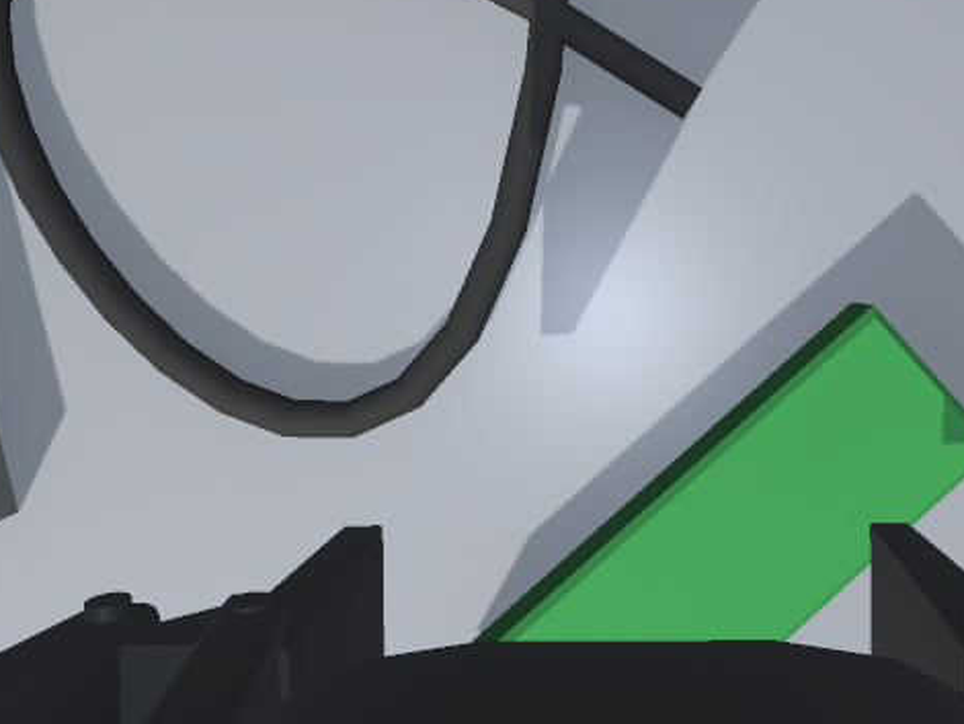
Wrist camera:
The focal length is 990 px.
(1) The gripper should point straight at the block near x=768, y=501. How far must it move in each in-plane direction? Roughly is fine. Say it as you would aloud.
Solution: Right by twenty-three millimetres, then up by eight millimetres
(2) The gripper should point straight at the surface at x=214, y=218. How far must it move in each in-plane direction? Roughly is fine. Say it as you would aloud.
Solution: Left by seventy-four millimetres, then up by fifty-five millimetres
(3) The gripper should point straight at the surface at x=493, y=376. How far must it move in each in-plane direction? Roughly is fine. Say it as you would aloud.
Solution: Left by twenty-four millimetres, then up by twenty-six millimetres
(4) What distance along the pointing axis separates the jaws from the block near x=768, y=501? Roughly is fine. Say it as you would aloud.
Solution: Twenty-four millimetres
(5) How much further along its pointing direction must the tool tip go to reach the level of the surface at x=214, y=218? Roughly is fine. Say it as you would aloud.
Solution: Thirty-nine millimetres
